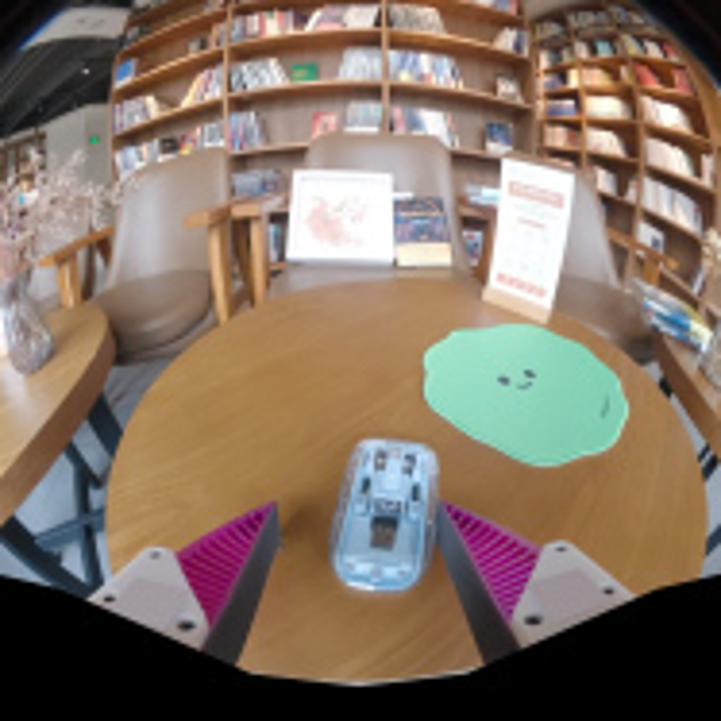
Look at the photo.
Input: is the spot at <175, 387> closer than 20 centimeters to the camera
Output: No.
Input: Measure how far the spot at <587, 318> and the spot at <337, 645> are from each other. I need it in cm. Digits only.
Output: 84.9
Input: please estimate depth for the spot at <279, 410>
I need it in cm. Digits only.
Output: 27.9
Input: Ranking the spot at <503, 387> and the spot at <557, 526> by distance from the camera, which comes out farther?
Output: spot at <503, 387>
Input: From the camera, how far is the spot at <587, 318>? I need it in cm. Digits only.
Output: 69.4
